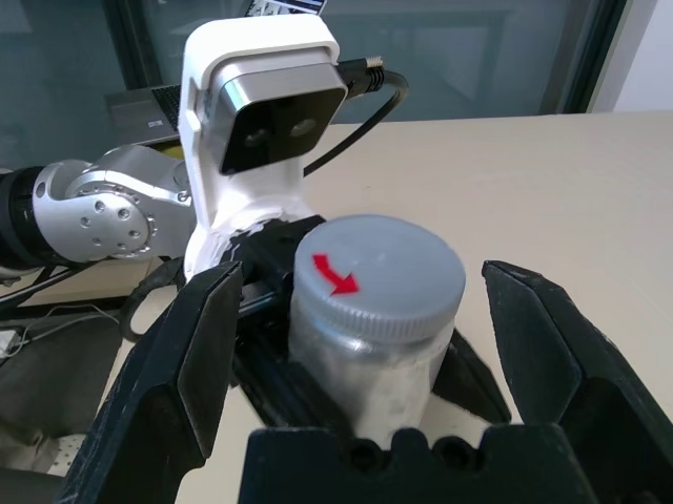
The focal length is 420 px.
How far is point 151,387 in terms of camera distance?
7.3cm

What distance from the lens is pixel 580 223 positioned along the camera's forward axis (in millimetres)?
413

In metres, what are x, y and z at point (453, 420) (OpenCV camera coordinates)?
(0.079, 0.107, 0.260)

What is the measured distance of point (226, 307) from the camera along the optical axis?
10.8cm

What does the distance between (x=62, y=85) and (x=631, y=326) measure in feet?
4.04

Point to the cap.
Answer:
[379, 276]

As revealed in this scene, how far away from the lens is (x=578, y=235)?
39.6cm

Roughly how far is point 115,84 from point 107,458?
118.2 centimetres

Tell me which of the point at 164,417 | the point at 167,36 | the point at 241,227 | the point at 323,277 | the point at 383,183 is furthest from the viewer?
the point at 167,36

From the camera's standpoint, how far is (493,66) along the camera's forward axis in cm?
113.6

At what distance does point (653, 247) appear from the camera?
1.241 ft

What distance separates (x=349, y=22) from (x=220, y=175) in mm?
1014

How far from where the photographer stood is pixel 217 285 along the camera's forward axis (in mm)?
106

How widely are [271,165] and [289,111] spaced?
39mm

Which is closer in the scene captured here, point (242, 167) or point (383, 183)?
point (242, 167)

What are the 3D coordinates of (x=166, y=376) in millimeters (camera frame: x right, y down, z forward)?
(-30, 23, 76)

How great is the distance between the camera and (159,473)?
0.07m

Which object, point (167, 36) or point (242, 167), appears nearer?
point (242, 167)
